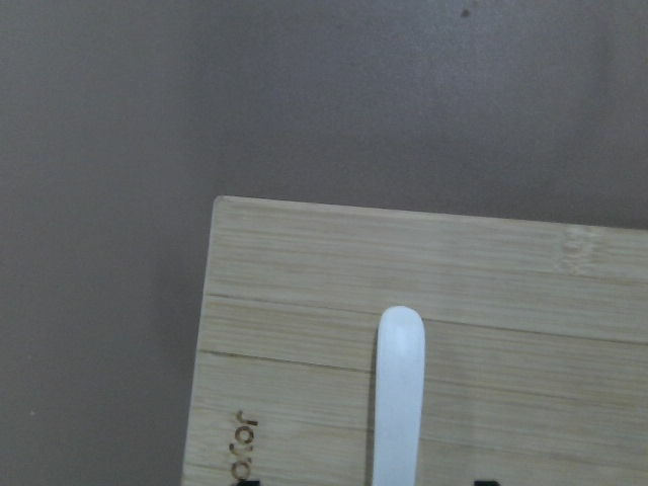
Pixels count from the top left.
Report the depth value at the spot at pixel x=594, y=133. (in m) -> 0.192m
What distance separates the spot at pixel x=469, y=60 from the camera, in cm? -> 20.0cm
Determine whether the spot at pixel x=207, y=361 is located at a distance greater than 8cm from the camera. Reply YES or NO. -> YES
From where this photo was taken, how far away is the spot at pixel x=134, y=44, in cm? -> 21.8cm
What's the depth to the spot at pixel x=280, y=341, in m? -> 0.185m
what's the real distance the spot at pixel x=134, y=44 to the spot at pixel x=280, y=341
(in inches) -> 6.0in
